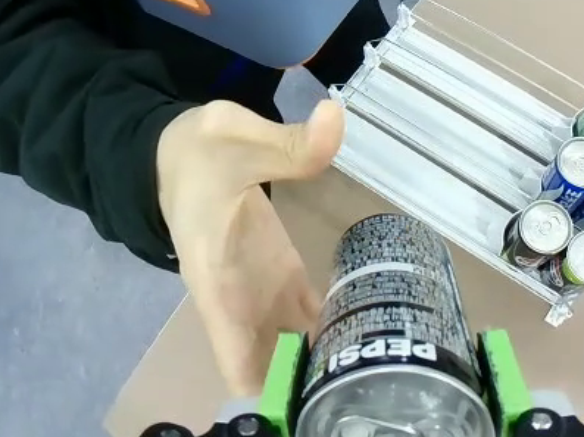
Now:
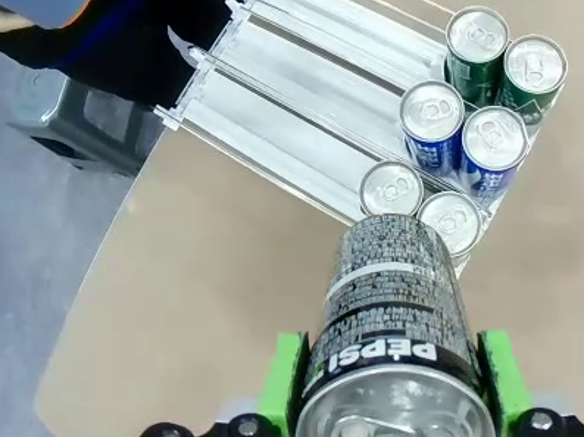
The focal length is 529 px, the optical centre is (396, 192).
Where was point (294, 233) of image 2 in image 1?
hidden
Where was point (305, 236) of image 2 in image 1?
hidden
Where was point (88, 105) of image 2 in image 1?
hidden
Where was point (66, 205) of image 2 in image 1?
[90, 228]
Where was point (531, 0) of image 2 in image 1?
out of view
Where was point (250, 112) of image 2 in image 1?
[382, 150]
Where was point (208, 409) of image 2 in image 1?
hidden
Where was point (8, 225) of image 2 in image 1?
[23, 240]
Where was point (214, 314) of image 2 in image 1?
hidden
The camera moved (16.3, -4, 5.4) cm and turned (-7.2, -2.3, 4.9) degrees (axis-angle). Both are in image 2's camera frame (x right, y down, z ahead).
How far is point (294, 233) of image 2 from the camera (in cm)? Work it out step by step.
Match in image 1: hidden, so can't triangulate
Estimated depth ≈ 55.0 cm
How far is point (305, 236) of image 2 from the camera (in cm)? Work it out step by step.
Match in image 1: hidden, so can't triangulate
Estimated depth ≈ 54.9 cm
